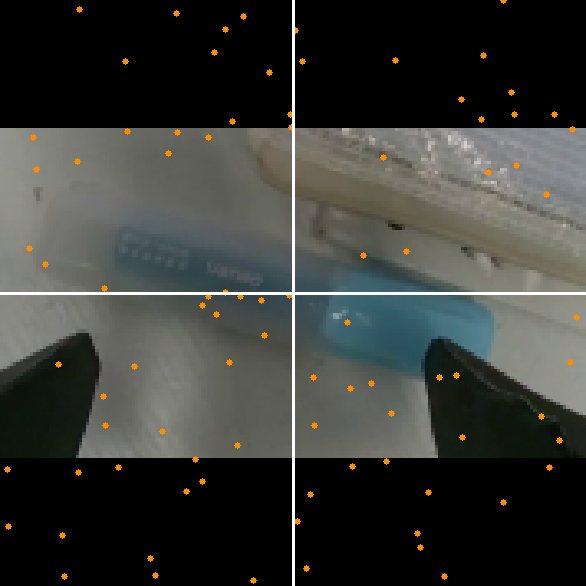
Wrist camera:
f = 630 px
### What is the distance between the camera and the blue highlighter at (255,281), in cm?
15.3 centimetres from the camera.

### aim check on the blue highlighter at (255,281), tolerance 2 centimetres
yes

